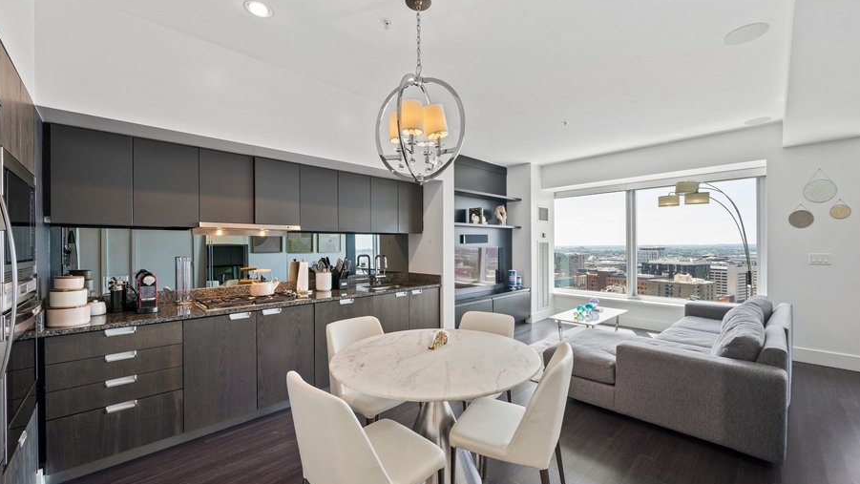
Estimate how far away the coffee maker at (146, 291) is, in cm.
244.1
